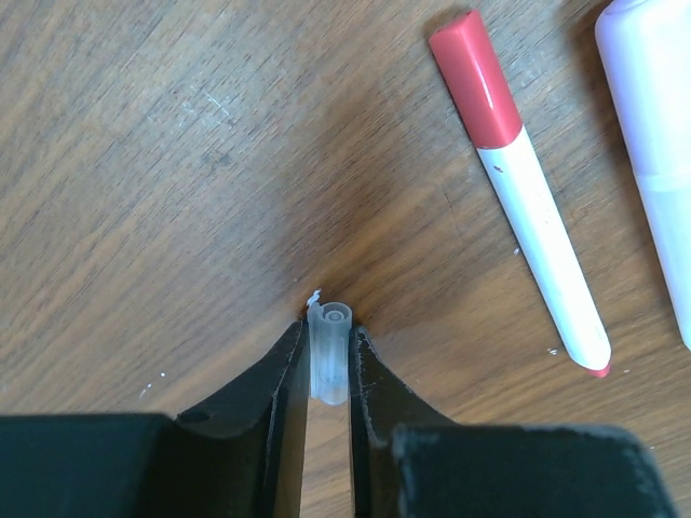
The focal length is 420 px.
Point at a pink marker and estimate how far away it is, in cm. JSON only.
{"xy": [461, 45], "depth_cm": 9.3}
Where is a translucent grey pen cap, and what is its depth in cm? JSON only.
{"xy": [329, 321], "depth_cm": 14.0}
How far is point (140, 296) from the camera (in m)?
0.146
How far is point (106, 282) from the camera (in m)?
0.143
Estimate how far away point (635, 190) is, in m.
0.118
